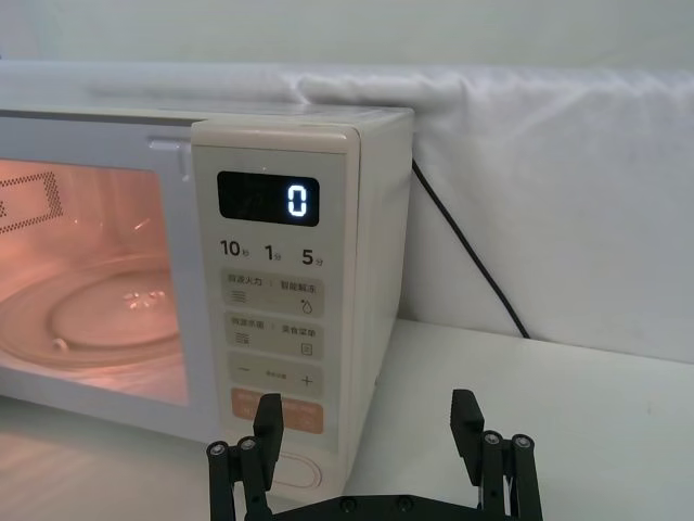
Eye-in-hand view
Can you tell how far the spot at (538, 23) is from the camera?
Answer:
495 mm
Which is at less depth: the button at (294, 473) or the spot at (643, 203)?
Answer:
the button at (294, 473)
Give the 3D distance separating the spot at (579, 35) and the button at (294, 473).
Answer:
544 mm
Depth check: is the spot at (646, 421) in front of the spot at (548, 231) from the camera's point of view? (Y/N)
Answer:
Y
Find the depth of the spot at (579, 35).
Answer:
488 mm
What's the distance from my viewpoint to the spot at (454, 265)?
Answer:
507 mm
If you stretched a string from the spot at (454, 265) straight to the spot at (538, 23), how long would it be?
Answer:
299 mm
